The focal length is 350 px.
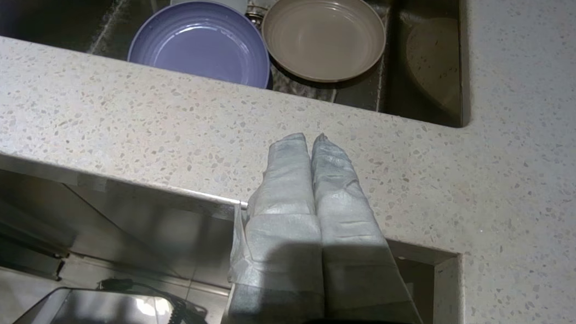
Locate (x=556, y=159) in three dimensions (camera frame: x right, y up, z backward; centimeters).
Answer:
(20.1, 0.1, -27.2)

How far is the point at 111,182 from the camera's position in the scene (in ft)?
0.802

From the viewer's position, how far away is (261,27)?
1.865ft

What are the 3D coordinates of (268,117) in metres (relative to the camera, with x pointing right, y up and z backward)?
(-0.015, 0.033, -0.269)

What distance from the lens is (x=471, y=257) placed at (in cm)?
23.3

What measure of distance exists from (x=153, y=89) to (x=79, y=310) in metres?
0.679

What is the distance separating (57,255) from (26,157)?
88.0cm

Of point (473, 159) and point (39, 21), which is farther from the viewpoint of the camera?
point (39, 21)

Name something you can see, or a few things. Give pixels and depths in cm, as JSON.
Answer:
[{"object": "counter", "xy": [524, 191], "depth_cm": 25.8}]

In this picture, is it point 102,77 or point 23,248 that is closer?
point 102,77

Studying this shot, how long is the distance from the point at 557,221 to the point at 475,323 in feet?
0.323

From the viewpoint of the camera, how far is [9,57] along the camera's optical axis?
0.275 m

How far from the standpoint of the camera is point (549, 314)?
0.221 meters

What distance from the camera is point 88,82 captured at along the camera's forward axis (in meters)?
0.271

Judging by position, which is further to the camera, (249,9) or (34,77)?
(249,9)

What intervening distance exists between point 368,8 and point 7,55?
51.5 cm

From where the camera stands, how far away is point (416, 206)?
0.246 metres

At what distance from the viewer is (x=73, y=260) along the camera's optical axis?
96.9 centimetres
